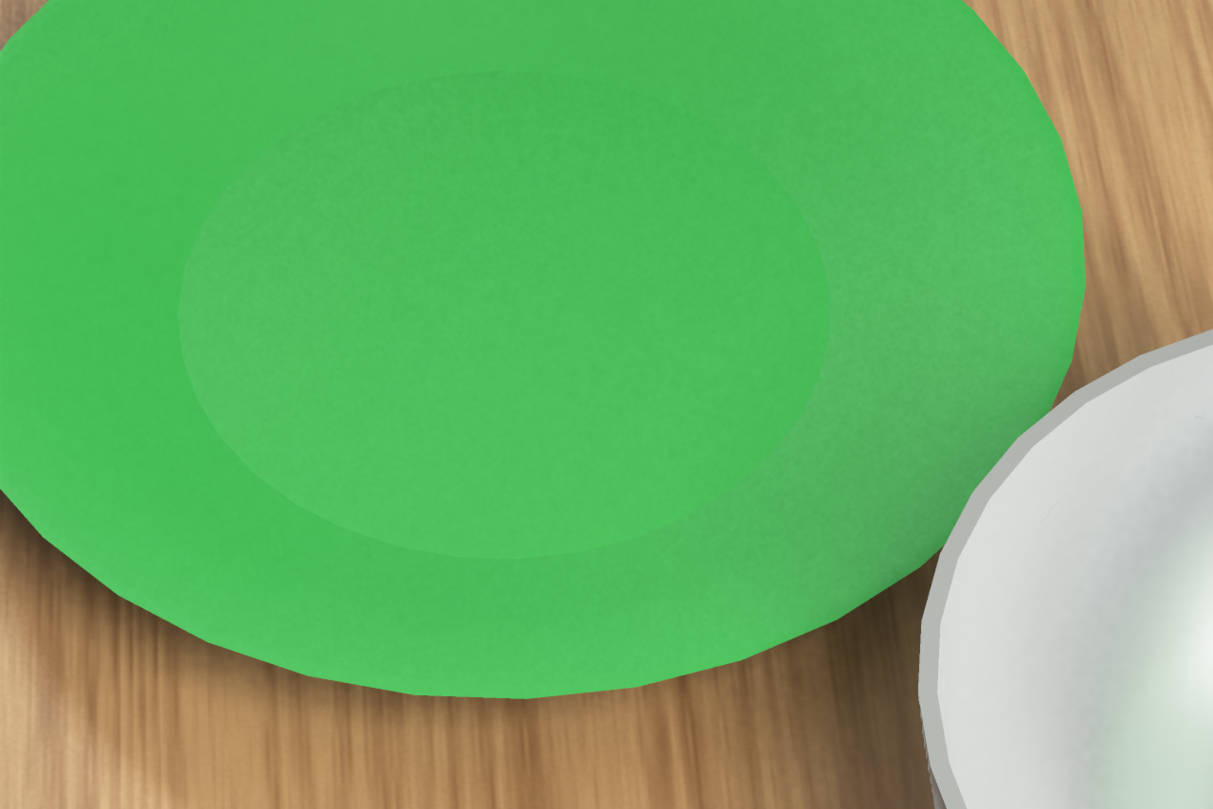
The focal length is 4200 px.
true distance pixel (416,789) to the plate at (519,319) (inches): 4.1
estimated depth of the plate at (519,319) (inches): 30.7
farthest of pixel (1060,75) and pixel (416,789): pixel (1060,75)
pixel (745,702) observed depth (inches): 28.6
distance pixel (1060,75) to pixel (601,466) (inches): 5.4
